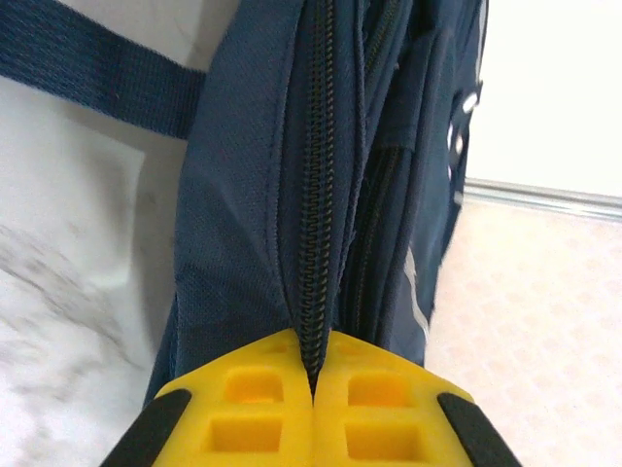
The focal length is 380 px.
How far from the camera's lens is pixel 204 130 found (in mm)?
113

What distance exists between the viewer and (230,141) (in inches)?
4.10

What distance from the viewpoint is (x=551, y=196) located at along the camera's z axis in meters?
0.752

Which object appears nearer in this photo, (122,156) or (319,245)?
(319,245)

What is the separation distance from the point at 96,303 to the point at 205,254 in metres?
0.070

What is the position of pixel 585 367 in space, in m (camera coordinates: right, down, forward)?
(0.466, 0.229, 0.636)

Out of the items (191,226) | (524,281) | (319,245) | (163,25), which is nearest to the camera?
(319,245)

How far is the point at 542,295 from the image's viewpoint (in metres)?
0.706

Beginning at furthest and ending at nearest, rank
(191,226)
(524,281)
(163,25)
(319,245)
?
(524,281) → (163,25) → (191,226) → (319,245)

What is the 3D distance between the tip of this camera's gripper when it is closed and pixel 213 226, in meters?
0.044

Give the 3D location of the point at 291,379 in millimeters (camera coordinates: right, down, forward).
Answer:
(-3, 27, 68)

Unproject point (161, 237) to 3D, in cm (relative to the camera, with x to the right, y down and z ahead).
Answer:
(-6.6, 0.3, 17.0)

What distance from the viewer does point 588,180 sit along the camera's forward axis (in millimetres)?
684

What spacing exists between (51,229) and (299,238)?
9.7cm

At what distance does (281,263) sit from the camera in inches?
3.38

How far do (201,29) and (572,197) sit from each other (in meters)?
0.800

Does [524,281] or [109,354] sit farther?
[524,281]

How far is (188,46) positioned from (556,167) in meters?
0.733

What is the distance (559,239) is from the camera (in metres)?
0.734

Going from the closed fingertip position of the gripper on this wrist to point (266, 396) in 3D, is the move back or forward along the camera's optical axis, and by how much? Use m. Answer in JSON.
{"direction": "back", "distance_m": 0.022}

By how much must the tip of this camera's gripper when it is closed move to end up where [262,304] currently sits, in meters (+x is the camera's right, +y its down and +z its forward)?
(-0.014, -0.010, 0.008)

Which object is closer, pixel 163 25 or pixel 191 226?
pixel 191 226

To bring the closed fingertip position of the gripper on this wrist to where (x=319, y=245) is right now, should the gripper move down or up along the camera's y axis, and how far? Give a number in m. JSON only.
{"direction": "up", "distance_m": 0.027}

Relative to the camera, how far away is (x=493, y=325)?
71.5 cm

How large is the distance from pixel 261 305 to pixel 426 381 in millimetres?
50

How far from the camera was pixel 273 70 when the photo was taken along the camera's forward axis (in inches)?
3.76

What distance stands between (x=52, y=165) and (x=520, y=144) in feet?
2.376
